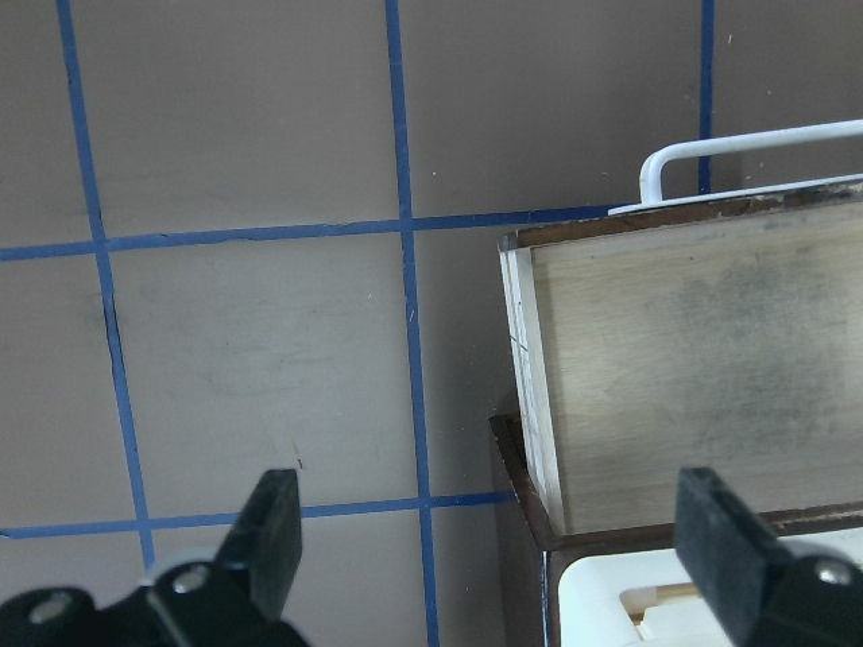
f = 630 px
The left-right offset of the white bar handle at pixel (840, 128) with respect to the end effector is 0.206 meters to the right.
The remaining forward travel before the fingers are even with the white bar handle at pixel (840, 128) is 0.222 meters.
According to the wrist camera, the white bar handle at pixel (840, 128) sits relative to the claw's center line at 0.105 meters up.
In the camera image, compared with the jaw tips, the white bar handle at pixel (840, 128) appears higher.
